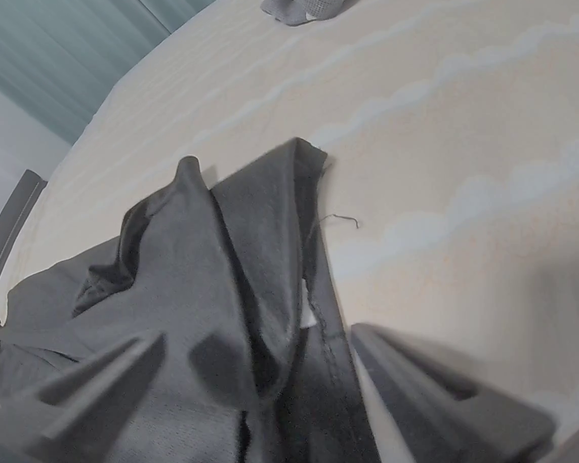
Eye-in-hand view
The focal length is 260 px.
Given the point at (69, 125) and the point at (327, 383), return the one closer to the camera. The point at (327, 383).
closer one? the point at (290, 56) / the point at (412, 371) The point at (412, 371).
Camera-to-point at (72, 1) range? Approximately 840 mm.
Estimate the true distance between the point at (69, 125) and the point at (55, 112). Approximately 178 mm.
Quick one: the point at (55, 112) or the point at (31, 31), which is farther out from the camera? The point at (55, 112).
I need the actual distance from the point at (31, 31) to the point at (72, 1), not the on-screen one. Approximately 447 mm.
